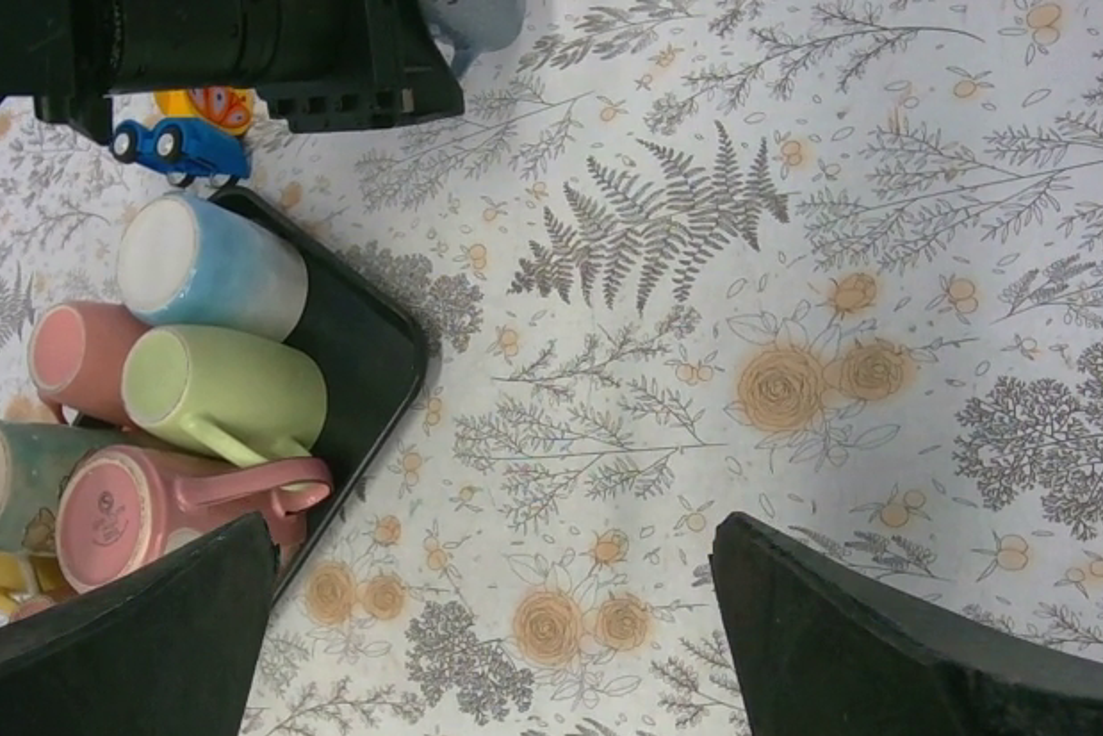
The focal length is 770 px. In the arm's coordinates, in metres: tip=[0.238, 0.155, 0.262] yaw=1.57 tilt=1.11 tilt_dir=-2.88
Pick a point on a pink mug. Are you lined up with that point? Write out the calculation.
Pink mug: pixel (150, 498)
Where the gripper would land, going straight down: (740, 555)
Offset right in the image ≈ -0.271 m
Offset up in the image ≈ 0.030 m
Image right, in the arm's axes = (cos(yaw), sin(yaw)) = (cos(1.57), sin(1.57)) = (0.001, 1.000)
Image up, in the arm's axes = (-sin(yaw), cos(yaw)) = (-1.000, 0.001)
Move = offset right * image right + offset up * image up = -0.271 * (0.001, 1.000) + 0.030 * (-1.000, 0.001) = (-0.030, -0.271) m
Target = tip + move = (0.238, 0.155) + (-0.030, -0.271) = (0.208, -0.116) m
Distance to move = sqrt((-0.030)^2 + (-0.271)^2) = 0.273 m
Lined up (within 0.02 m)? 0.273 >= 0.02, so no
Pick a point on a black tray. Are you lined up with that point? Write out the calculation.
Black tray: pixel (359, 337)
Where the gripper would land, going straight down: (740, 555)
Offset right in the image ≈ -0.229 m
Offset up in the image ≈ 0.141 m
Image right, in the arm's axes = (cos(yaw), sin(yaw)) = (cos(1.57), sin(1.57)) = (0.001, 1.000)
Image up, in the arm's axes = (-sin(yaw), cos(yaw)) = (-1.000, 0.001)
Move = offset right * image right + offset up * image up = -0.229 * (0.001, 1.000) + 0.141 * (-1.000, 0.001) = (-0.141, -0.229) m
Target = tip + move = (0.238, 0.155) + (-0.141, -0.229) = (0.097, -0.074) m
Distance to move = sqrt((-0.141)^2 + (-0.229)^2) = 0.269 m
Lined up (within 0.02 m)? 0.269 >= 0.02, so no
